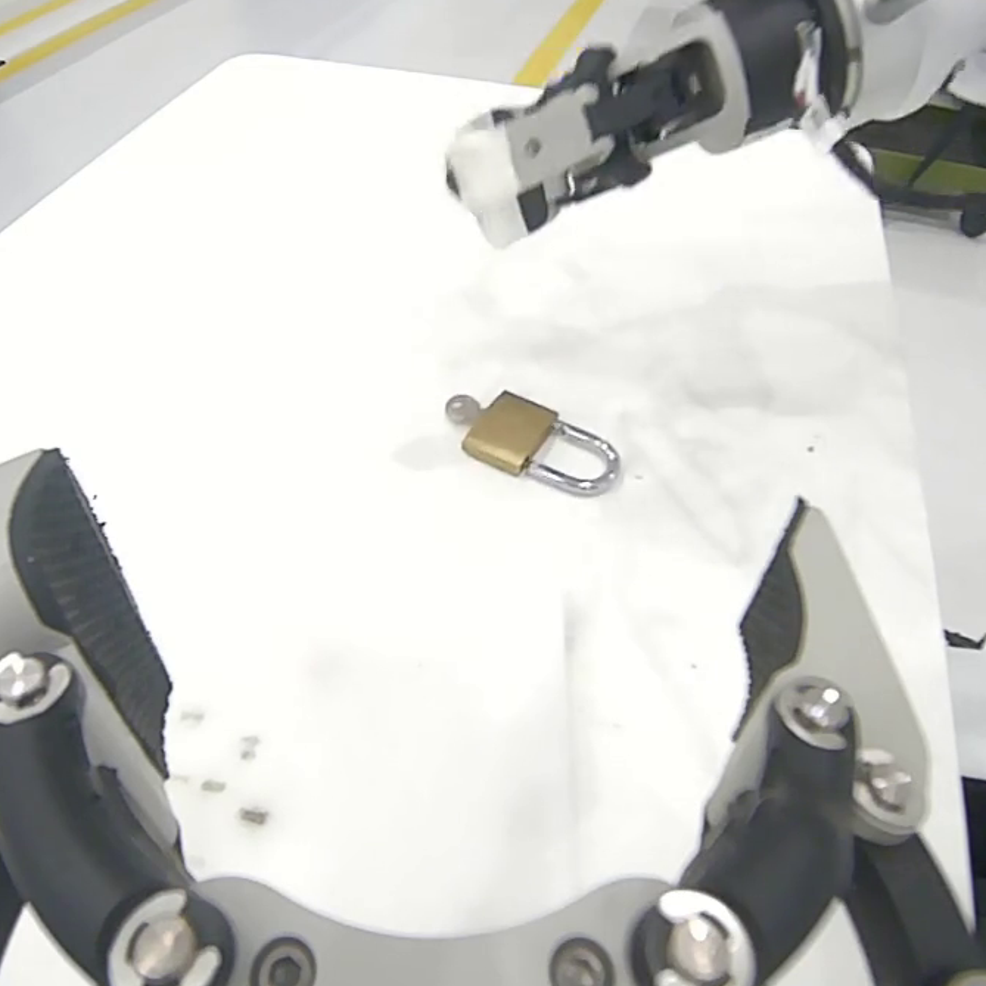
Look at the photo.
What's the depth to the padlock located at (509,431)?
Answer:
It's 35.5 centimeters away.
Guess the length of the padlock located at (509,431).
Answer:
I'd say 9.7 centimeters.
